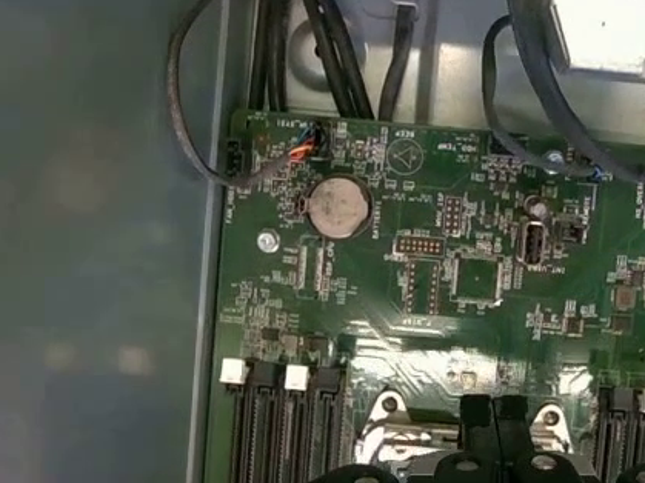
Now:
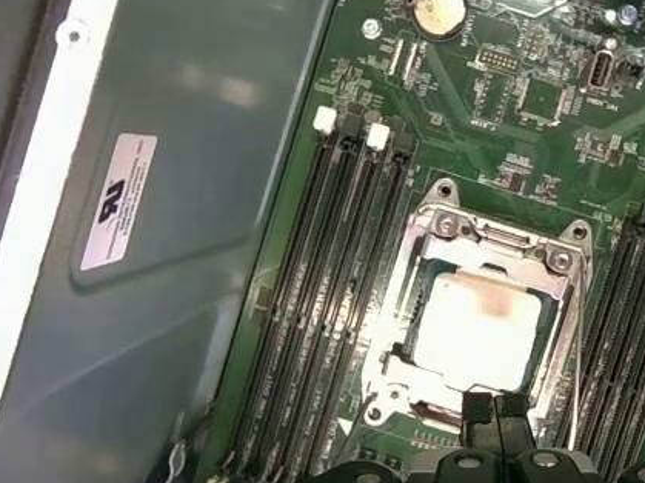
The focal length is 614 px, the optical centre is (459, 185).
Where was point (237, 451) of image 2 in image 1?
out of view
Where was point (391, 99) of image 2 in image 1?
[308, 314]
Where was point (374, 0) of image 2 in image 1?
[265, 209]
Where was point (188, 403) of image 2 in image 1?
out of view
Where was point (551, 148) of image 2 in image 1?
[500, 331]
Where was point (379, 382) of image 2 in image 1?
out of view
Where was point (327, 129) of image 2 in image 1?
[238, 380]
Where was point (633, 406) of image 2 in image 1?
out of view
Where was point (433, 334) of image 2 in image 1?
out of view
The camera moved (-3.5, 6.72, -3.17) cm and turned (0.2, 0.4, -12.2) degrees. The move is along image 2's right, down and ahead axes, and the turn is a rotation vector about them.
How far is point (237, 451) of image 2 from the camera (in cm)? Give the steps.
Match in image 1: out of view, so can't triangulate
Depth ≈ 24.0 cm
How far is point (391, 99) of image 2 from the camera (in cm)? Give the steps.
Match in image 1: (308, 314)
Lens distortion: small
Corrected for the turn = (308, 314) rotated by (-0.2, -0.4, 12.2) degrees = (279, 281)
Disparity in y = 281 - 99 = 182 px
Pixels from centre = 281 - 185 = 96 px
Depth = (focal length * move down - pixels from centre * move ahead) / disparity = (614 * 6.72 - 96 * (-3.17)) / 182 = (4126.08 - (-304.32)) / 182 = 4430.4 / 182 = 24.3 cm
